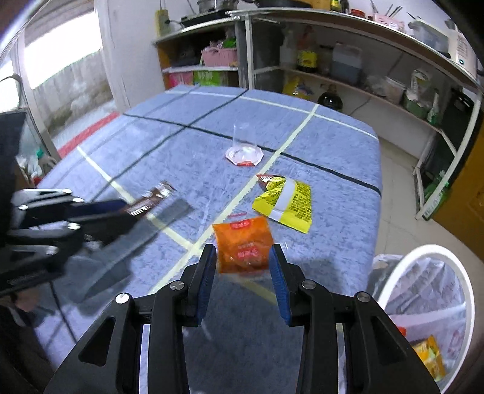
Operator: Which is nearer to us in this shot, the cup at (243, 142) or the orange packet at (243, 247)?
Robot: orange packet
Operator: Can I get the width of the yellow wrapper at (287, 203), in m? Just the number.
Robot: 0.05
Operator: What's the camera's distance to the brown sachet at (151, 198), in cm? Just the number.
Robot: 14
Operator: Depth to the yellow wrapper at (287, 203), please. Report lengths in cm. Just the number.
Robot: 15
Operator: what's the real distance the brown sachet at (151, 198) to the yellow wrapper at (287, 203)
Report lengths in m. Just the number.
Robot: 0.11
